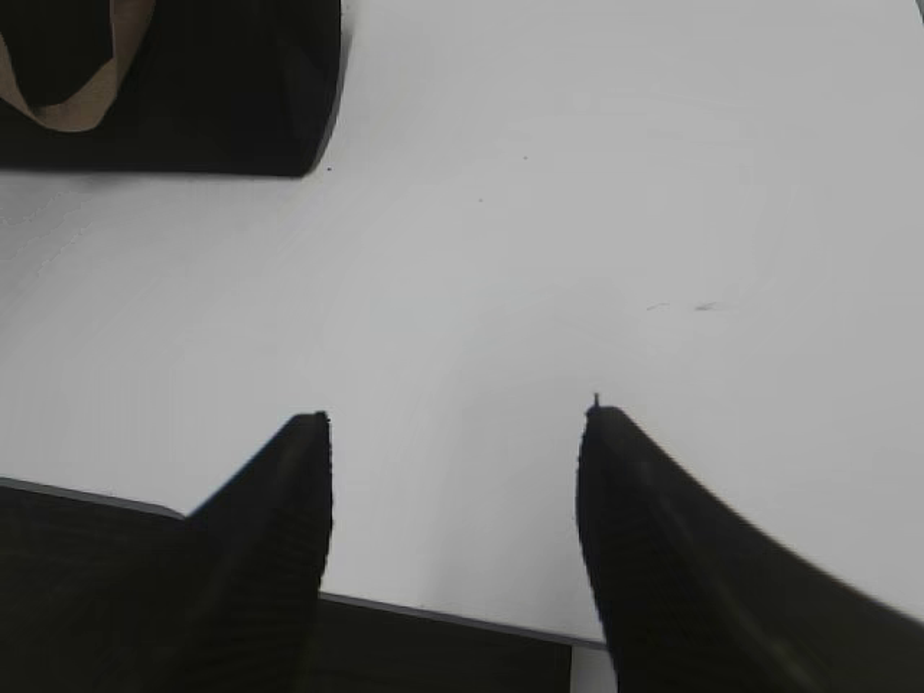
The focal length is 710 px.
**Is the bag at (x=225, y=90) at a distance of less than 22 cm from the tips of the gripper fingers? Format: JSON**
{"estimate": false}

